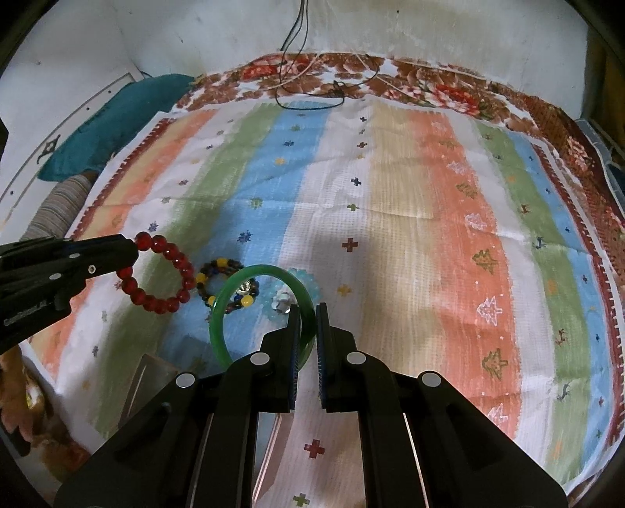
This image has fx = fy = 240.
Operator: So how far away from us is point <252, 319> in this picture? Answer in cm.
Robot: about 25.4 centimetres
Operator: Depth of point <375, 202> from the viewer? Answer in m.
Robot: about 0.324 metres
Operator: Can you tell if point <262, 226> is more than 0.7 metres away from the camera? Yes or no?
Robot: no
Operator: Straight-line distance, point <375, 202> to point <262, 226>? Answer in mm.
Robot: about 160 millimetres
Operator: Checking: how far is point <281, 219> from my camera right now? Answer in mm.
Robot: about 324 millimetres
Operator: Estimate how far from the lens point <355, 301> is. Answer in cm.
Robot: about 25.1 centimetres
